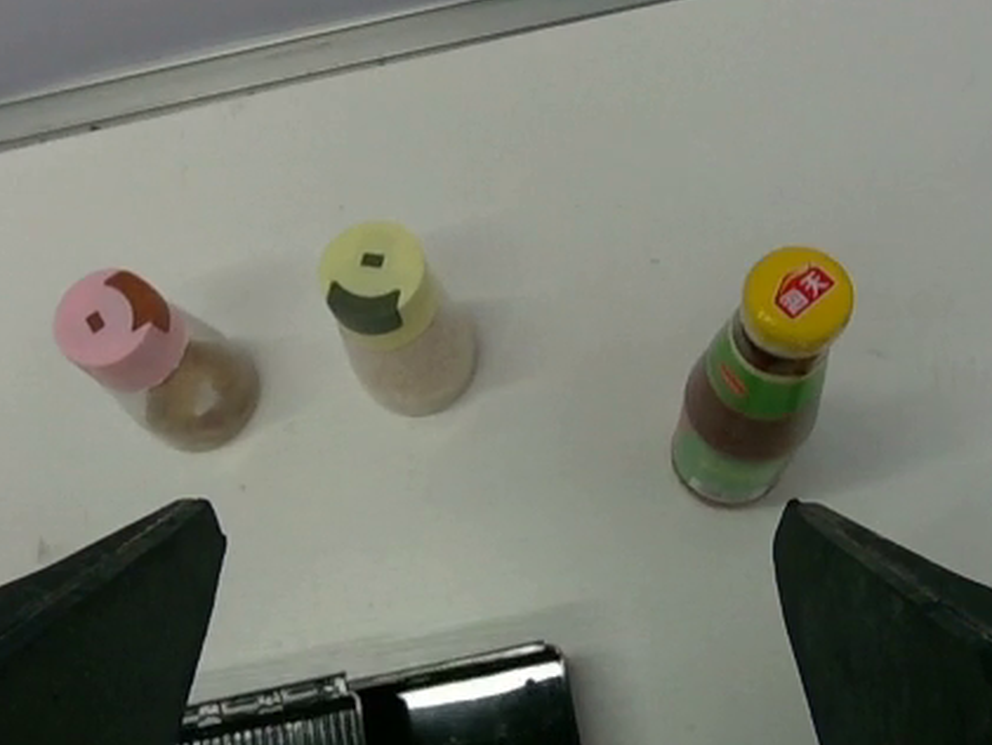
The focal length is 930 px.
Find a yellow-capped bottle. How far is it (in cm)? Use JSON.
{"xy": [752, 392], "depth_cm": 32.0}
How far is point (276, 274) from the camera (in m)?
0.521
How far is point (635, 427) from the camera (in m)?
0.468
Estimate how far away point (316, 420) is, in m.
0.489
